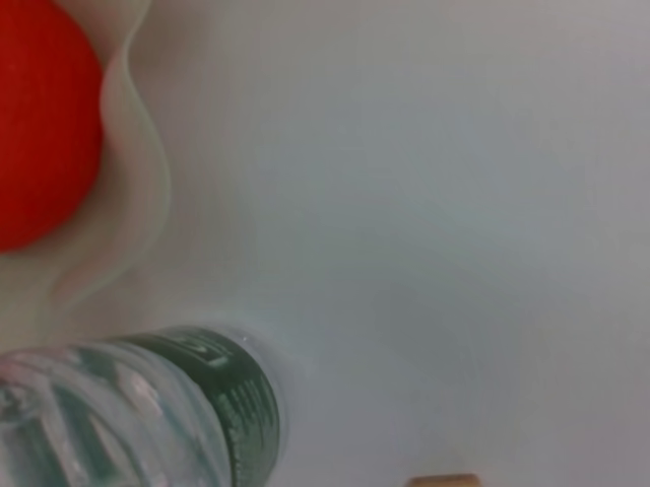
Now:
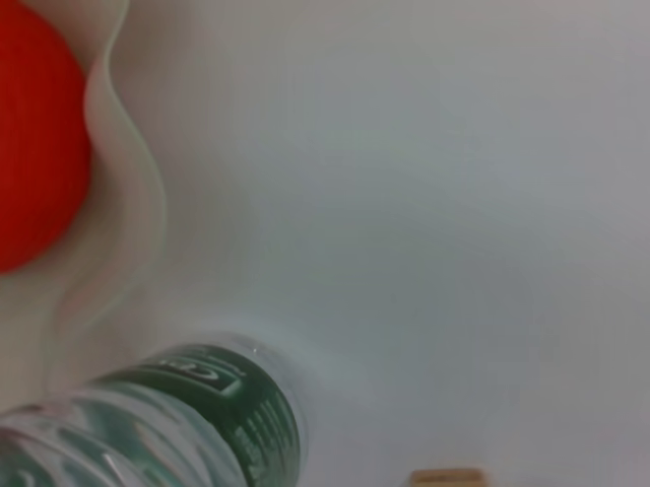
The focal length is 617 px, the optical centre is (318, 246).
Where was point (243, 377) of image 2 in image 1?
[229, 356]
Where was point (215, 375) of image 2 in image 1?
[204, 349]
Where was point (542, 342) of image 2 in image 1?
[517, 348]
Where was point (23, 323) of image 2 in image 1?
[24, 302]
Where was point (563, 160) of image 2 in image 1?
[544, 178]
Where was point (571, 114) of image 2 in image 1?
[553, 135]
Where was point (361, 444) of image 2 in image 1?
[339, 438]
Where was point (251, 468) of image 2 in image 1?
[231, 431]
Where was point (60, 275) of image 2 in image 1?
[63, 258]
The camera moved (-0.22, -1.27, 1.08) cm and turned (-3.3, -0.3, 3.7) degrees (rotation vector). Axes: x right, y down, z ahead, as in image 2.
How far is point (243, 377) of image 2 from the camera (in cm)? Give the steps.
Same point in image 1: (229, 356)
Lens distortion: small
Without the rotation = (229, 356) rotated by (3.3, 0.3, -3.7) degrees = (239, 325)
Disparity in y = 325 − 377 = -52 px
Pixels from centre = 325 − 246 = 79 px
Depth = (focal length × move down − pixels from centre × move ahead) ÷ disparity = (617 × (-1.27) − 79 × 1.08) ÷ (-52) = (-783.59 − 85.32) ÷ (-52) = -868.91 ÷ (-52) = 16.7 cm
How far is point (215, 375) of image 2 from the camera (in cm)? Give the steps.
Same point in image 1: (204, 349)
Lens distortion: small
Without the rotation = (204, 349) rotated by (3.3, 0.3, -3.7) degrees = (214, 320)
Disparity in y = 320 − 375 = -55 px
Pixels from centre = 320 − 246 = 74 px
Depth = (focal length × move down − pixels from centre × move ahead) ÷ disparity = (617 × (-1.27) − 74 × 1.08) ÷ (-55) = (-783.59 − 79.92) ÷ (-55) = -863.51 ÷ (-55) = 15.7 cm
